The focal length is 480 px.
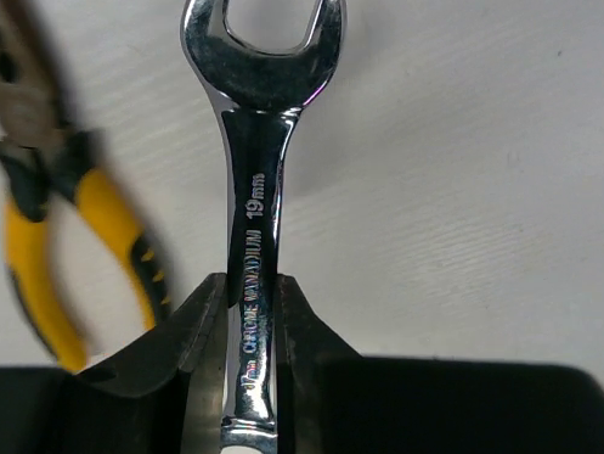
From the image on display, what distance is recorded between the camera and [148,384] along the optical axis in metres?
0.07

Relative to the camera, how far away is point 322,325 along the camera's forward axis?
10.1 cm

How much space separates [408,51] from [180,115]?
75 millimetres

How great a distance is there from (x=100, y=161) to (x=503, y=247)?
0.15m

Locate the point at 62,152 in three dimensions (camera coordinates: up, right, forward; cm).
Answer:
(2.4, -7.6, 14.6)

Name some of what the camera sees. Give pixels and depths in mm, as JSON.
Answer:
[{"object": "silver wrench", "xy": [261, 54], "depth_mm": 111}]

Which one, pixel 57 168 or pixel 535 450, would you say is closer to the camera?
pixel 535 450

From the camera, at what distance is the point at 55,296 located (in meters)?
0.18

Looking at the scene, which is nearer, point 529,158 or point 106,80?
point 106,80

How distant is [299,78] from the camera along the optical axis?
11.4 centimetres

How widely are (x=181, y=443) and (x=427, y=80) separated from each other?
0.13 metres

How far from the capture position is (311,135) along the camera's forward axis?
161 mm

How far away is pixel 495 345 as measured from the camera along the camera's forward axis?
8.47 inches

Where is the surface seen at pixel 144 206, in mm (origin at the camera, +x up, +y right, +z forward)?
(7, -57, 168)

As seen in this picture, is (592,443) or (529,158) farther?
(529,158)

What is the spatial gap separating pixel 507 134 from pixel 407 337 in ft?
0.31

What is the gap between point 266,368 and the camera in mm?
146

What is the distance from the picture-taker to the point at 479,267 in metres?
0.19
